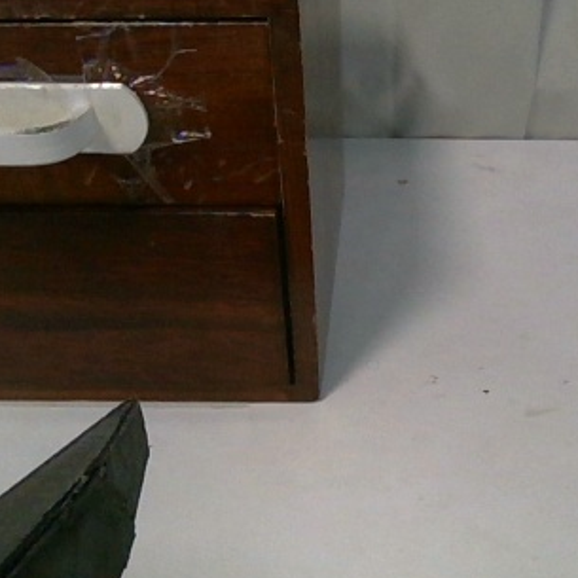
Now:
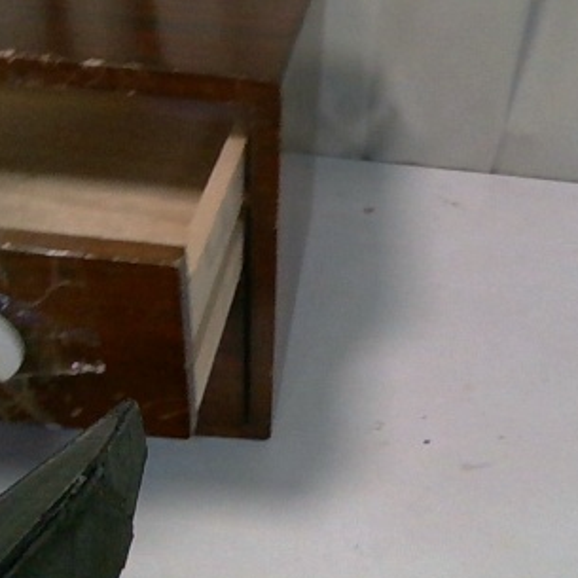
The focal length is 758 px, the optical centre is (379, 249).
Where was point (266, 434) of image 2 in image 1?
[314, 396]
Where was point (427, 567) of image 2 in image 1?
[500, 514]
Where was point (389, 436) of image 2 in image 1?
[445, 389]
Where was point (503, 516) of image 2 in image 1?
[576, 458]
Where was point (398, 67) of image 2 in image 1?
[420, 32]
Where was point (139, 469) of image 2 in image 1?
on the gripper
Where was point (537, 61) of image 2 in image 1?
[562, 11]
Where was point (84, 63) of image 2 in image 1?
out of view
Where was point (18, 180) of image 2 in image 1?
hidden
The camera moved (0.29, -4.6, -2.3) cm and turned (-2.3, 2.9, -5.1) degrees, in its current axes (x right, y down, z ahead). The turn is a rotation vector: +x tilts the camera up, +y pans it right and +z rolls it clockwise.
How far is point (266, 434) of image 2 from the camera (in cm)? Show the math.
Match in image 1: (314, 396)
Lens distortion: small
With the camera's turn undone = (314, 396) rotated by (2.3, -2.9, 5.1) degrees = (264, 357)
Parallax in y = 357 − 434 = -77 px
Pixels from centre = 357 − 249 = 108 px
Depth = (focal length × move down − pixels from centre × move ahead) / parallax = (758 × (-4.6) − 108 × (-2.3)) / (-77) = (-3486.8 − (-248.4)) / (-77) = -3238.4 / (-77) = 42.1 cm
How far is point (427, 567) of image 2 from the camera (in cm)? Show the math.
Match in image 1: (500, 514)
Lens distortion: small
With the camera's turn undone = (500, 514) rotated by (2.3, -2.9, 5.1) degrees = (437, 487)
Parallax in y = 487 − 567 = -80 px
Pixels from centre = 487 − 249 = 238 px
Depth = (focal length × move down − pixels from centre × move ahead) / parallax = (758 × (-4.6) − 238 × (-2.3)) / (-80) = (-3486.8 − (-547.4)) / (-80) = -2939.4 / (-80) = 36.7 cm
